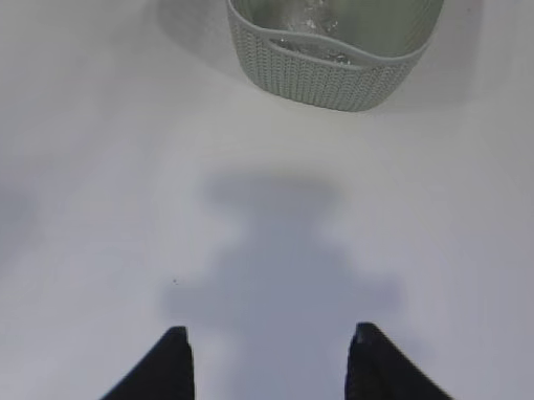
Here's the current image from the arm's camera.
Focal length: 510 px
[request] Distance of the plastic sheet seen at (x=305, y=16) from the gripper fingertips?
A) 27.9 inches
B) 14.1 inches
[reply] B
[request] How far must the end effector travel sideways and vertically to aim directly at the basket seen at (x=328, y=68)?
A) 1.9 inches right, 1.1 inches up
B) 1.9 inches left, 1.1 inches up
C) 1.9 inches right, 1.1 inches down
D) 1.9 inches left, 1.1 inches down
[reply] A
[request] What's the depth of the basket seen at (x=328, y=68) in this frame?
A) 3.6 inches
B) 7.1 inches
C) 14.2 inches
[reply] C
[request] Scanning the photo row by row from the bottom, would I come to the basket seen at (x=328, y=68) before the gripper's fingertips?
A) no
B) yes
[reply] A
